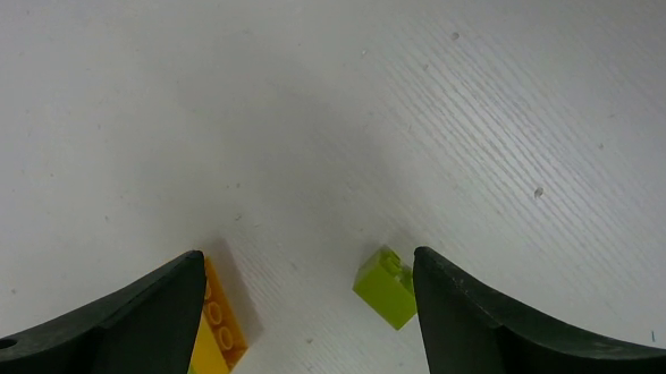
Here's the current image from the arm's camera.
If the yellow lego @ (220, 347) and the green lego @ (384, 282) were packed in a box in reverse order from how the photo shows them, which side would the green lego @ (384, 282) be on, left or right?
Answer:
left
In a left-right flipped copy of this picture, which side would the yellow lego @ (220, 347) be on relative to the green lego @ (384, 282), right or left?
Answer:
right
